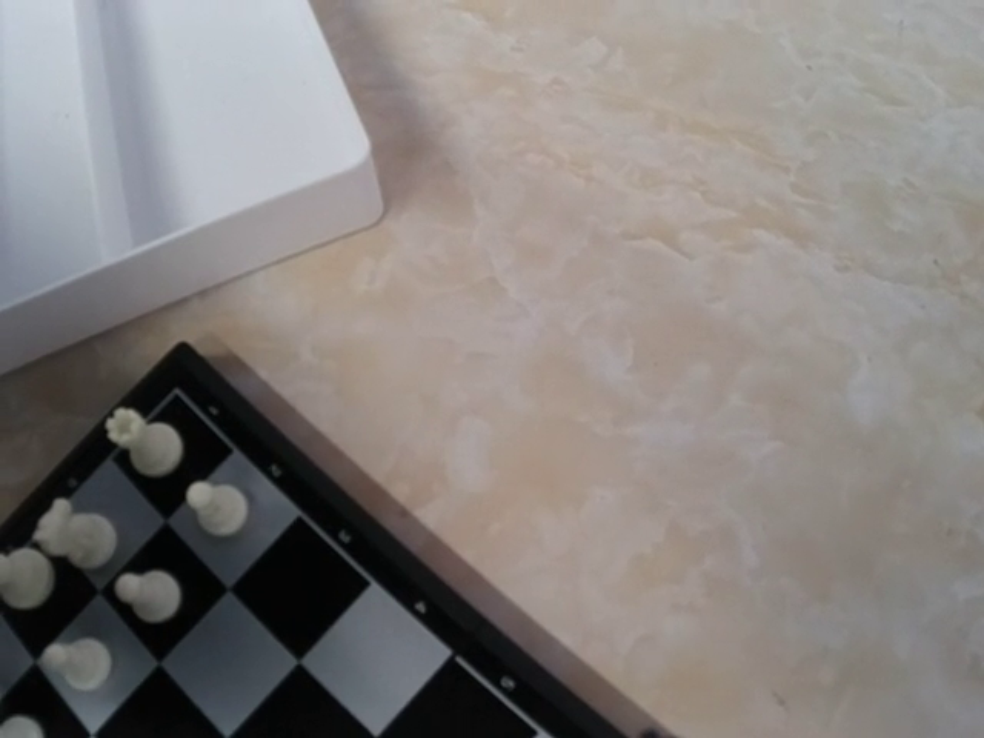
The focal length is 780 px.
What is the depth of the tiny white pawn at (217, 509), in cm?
25.0
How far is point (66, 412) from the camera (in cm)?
27.4
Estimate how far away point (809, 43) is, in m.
0.321
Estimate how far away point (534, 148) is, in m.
0.306
